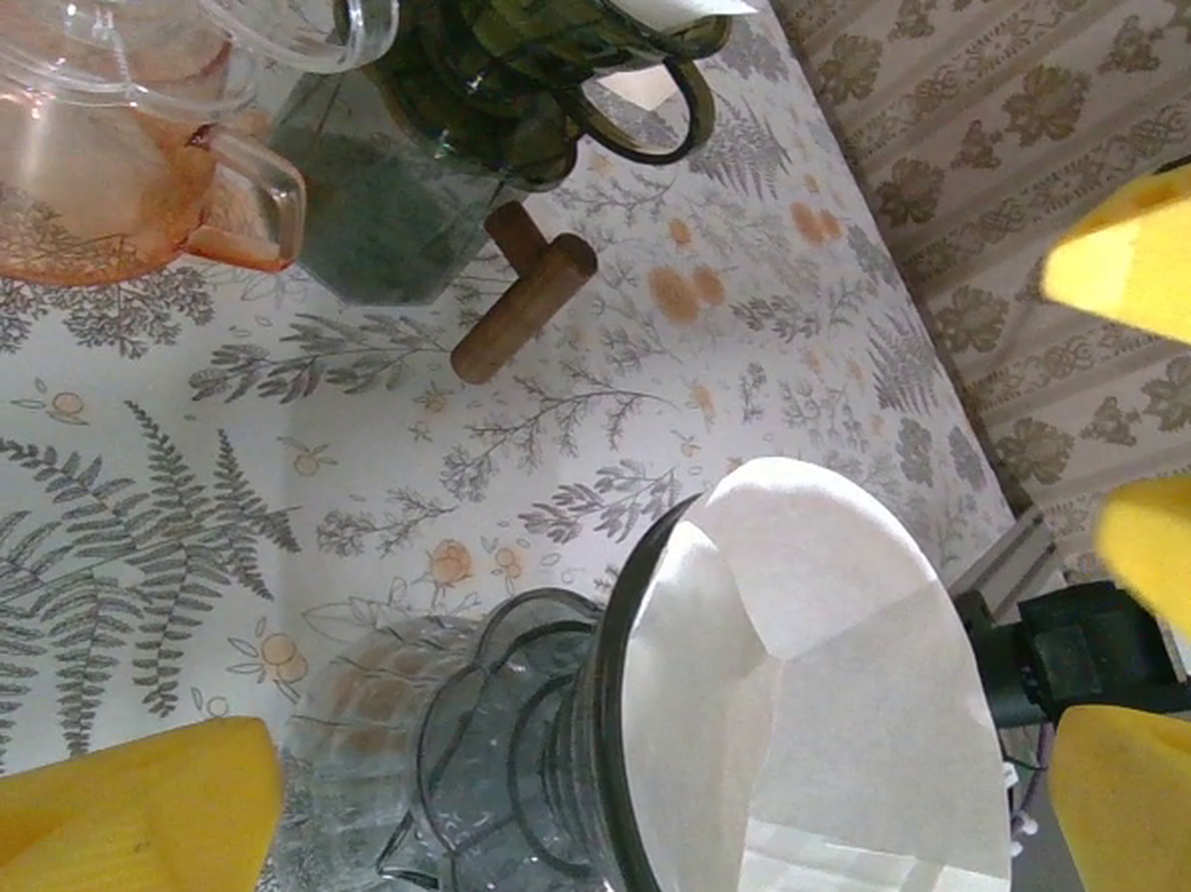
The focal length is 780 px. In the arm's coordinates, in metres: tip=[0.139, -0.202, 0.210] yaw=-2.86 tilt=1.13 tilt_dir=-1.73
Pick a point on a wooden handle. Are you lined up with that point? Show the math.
Wooden handle: pixel (554, 275)
Where the gripper would land if lowered straight down: (200, 833)
Gap right in the image ≈ 0.051 m
Gap up in the image ≈ 0.181 m
Image right, in the arm's axes = (cos(yaw), sin(yaw)) = (cos(-2.86), sin(-2.86)) = (-0.961, -0.278)
Image up, in the arm's axes = (-sin(yaw), cos(yaw)) = (0.278, -0.961)
Move = gap right × image right + gap up × image up = 0.051 × (-0.961, -0.278) + 0.181 × (0.278, -0.961) = (0.001, -0.188) m
New position = tip + move = (0.139, -0.202) + (0.001, -0.188) = (0.140, -0.390) m
Distance to move = √(0.001² + (-0.188)²) = 0.188 m
Lined up (within 0.02 m)? 0.188 ≥ 0.02, so no
